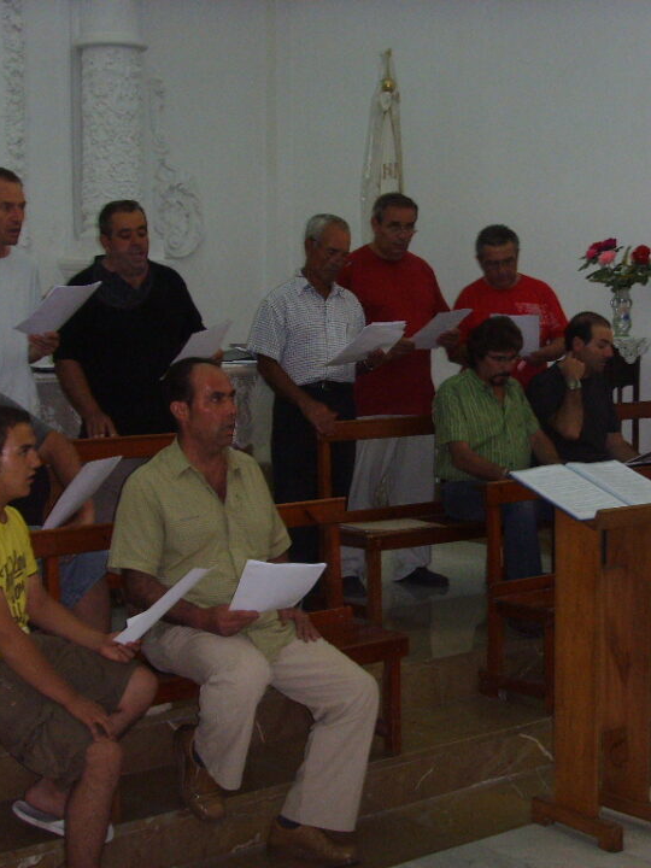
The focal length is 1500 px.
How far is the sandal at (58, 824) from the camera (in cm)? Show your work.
Edges: (12, 811), (113, 837)
Actual size across the view ≈ 28.7 cm
Size in pixels = √((113 − 12)² + (837 − 811)²) = 104 px
Distance from the camera = focal length × actual size / size in pixels = 1500 × 28.7 / 104 = 413.9 cm
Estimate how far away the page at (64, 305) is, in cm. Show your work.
Edges: (17, 330), (100, 283)
Actual size across the view ≈ 34.8 cm
Size in pixels = √((100 − 17)² + (330 − 283)²) = 95 px
Distance from the camera = focal length × actual size / size in pixels = 1500 × 34.8 / 95 = 549.5 cm
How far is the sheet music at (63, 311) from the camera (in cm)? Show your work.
Edges: (17, 330), (101, 283)
Actual size across the view ≈ 35.0 cm
Size in pixels = √((101 − 17)² + (330 − 283)²) = 96 px
Distance from the camera = focal length × actual size / size in pixels = 1500 × 35.0 / 96 = 546.9 cm
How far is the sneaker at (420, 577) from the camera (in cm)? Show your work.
Edges: (398, 580), (449, 586)
Actual size across the view ≈ 23.7 cm
Size in pixels = √((449 − 398)² + (586 − 580)²) = 51 px
Distance from the camera = focal length × actual size / size in pixels = 1500 × 23.7 / 51 = 697.1 cm
